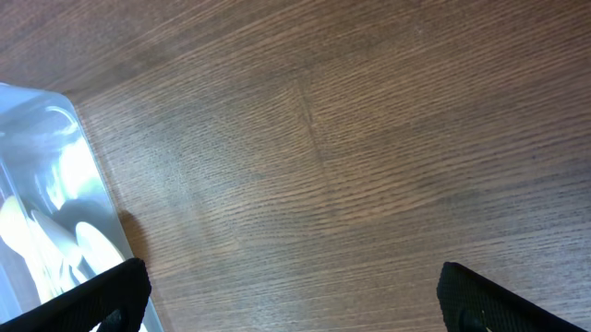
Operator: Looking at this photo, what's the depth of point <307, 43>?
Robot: 18.6 cm.
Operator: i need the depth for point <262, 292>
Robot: 21.6 cm.
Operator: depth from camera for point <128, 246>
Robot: 23.7 cm.
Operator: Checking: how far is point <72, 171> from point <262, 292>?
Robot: 18.2 cm.
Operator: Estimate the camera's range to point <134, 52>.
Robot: 21.5 cm.
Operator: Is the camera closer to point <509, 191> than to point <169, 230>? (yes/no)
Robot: Yes.
